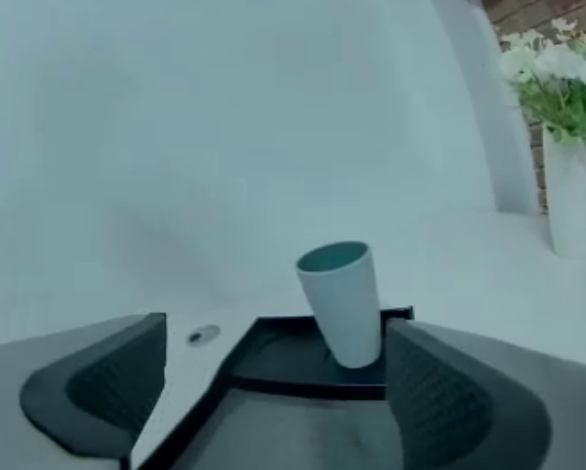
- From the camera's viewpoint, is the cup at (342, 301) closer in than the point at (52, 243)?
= yes
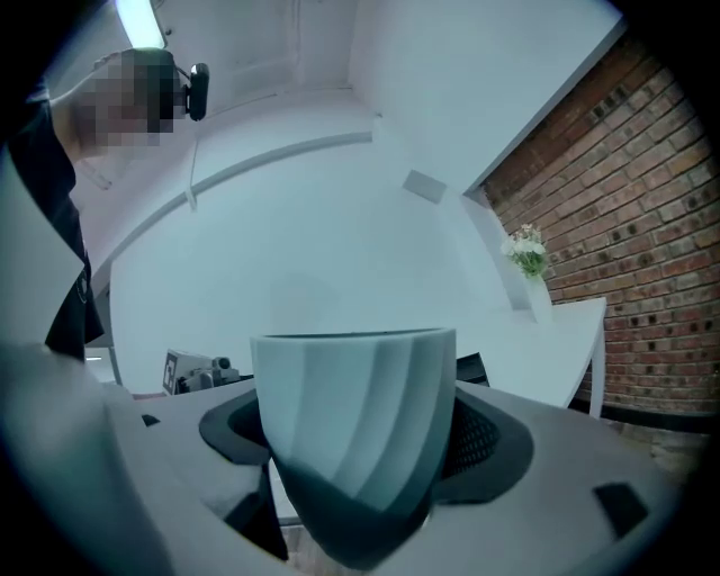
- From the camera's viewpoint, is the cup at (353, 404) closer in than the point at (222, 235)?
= yes
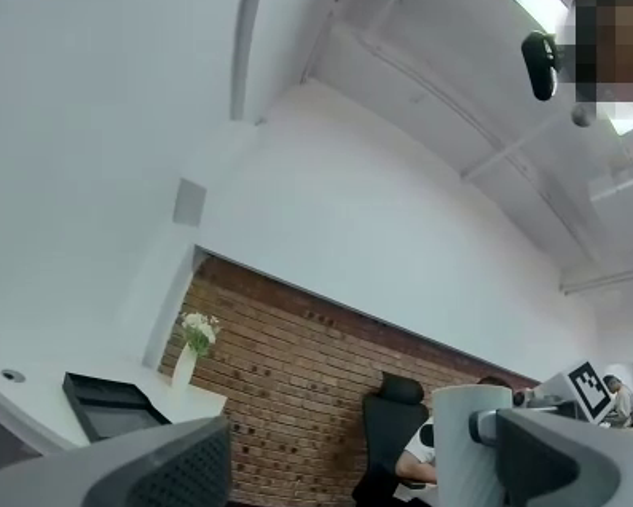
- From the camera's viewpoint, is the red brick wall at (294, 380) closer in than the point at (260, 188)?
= yes
